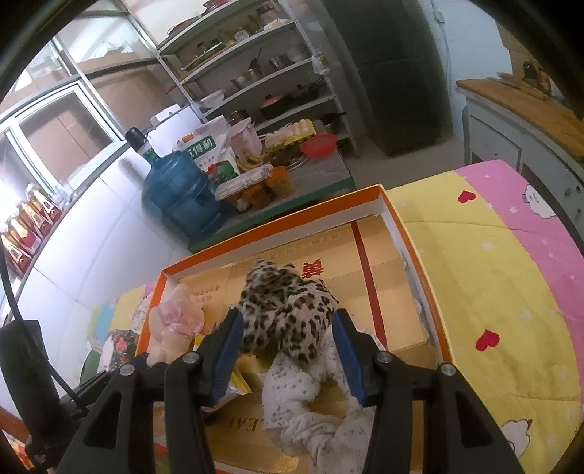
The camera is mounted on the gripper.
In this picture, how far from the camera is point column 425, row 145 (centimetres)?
About 145.9 cm.
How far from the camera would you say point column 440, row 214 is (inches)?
About 6.9 in.
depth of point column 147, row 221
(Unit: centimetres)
About 81.7 cm.
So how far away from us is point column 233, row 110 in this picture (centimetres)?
About 161.2 cm.
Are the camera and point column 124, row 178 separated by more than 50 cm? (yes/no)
Yes.
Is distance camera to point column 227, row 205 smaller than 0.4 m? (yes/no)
No.
